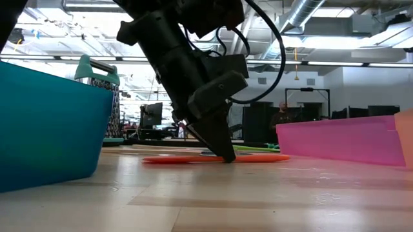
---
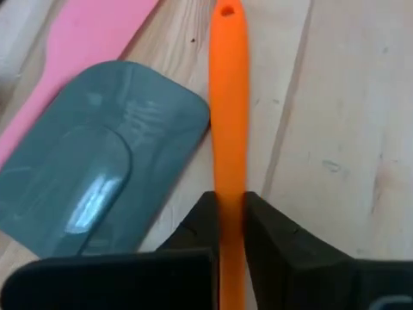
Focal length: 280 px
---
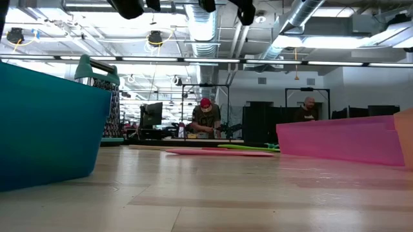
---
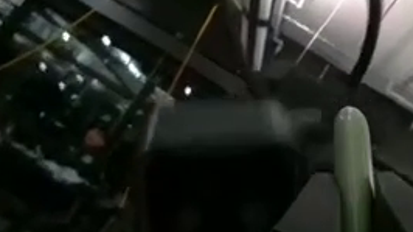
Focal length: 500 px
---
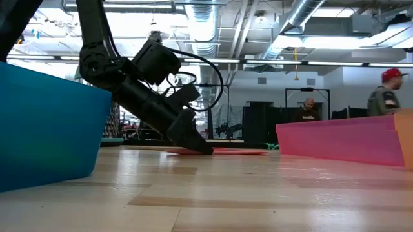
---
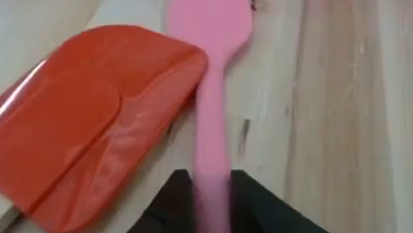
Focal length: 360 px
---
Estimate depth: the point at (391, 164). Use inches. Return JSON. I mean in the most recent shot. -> {"answer_in": 3.5}
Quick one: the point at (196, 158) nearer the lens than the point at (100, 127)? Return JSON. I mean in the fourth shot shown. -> {"answer": true}
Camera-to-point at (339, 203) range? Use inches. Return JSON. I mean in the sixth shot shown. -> {"answer_in": 3.2}
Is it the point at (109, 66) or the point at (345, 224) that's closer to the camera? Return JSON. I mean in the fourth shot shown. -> {"answer": "point at (345, 224)"}
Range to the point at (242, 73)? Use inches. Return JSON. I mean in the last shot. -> {"answer_in": 4.1}
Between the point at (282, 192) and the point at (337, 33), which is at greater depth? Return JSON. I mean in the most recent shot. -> {"answer": "point at (337, 33)"}
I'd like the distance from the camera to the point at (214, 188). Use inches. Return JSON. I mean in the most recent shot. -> {"answer_in": 3.2}
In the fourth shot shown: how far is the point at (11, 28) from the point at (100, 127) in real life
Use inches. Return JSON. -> {"answer_in": 45.9}
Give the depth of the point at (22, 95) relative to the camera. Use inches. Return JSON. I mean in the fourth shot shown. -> {"answer_in": 182.1}
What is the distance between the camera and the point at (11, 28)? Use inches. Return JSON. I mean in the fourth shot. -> {"answer_in": 189.8}
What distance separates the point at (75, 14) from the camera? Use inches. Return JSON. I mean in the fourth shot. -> {"answer_in": 194.4}
